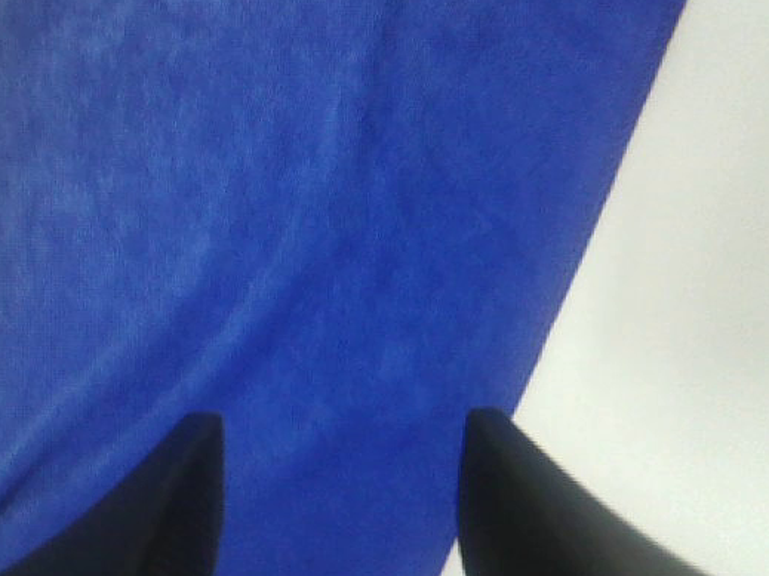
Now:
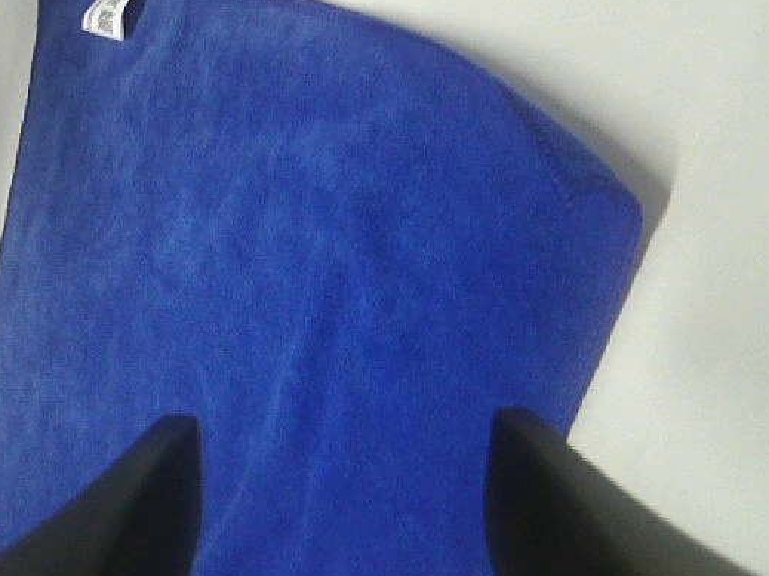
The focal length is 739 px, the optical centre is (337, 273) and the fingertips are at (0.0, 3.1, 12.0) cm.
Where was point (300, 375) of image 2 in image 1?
[364, 82]
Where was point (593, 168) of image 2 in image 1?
out of view
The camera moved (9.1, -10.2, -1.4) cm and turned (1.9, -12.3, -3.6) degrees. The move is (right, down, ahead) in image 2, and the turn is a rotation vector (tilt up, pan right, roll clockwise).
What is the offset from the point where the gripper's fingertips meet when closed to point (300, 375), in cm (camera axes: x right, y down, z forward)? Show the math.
Same point in image 1: (364, 82)
Lens distortion: small
Corrected for the turn = (364, 82) rotated by (-1.9, 12.3, 3.6) degrees = (537, 109)
Parallax in y = 109 - 375 = -266 px
Pixels from centre = 109 - 273 = -164 px
Depth = (focal length * move down - pixels from centre * move ahead) / parallax = (739 * (-10.2) - (-164) * (-1.4)) / (-266) = (-7537.8 - 229.6) / (-266) = -7767.4 / (-266) = 29.2 cm
Right of the camera = (x - centre x) * depth / focal length = (300 - 337) * 29.2 / 739 = -1.5 cm
Down from the camera = (y - centre y) * depth / focal length = (375 - 273) * 29.2 / 739 = 4.0 cm
From the fingertips = (right, down, depth) - fingertips = (-1.5, 4.0, 29.2) - (0.0, 3.1, 12.0) = (-1.5, 0.9, 17.2) cm
If I closed now, would that point be between the fingertips? no
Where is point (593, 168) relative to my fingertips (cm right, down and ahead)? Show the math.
Same point in image 1: out of view, so can't triangulate
Estimated depth: about 23.2 cm
Right of the camera = (x - centre x) * depth / focal length = (593 - 337) * 23.2 / 739 = 8.0 cm
Down from the camera = (y - centre y) * depth / focal length = (168 - 273) * 23.2 / 739 = -3.3 cm
From the fingertips = (right, down, depth) - fingertips = (8.0, -3.3, 23.2) - (0.0, 3.1, 12.0) = (8.0, -6.4, 11.2) cm
If I closed now, would that point be between the fingertips? no
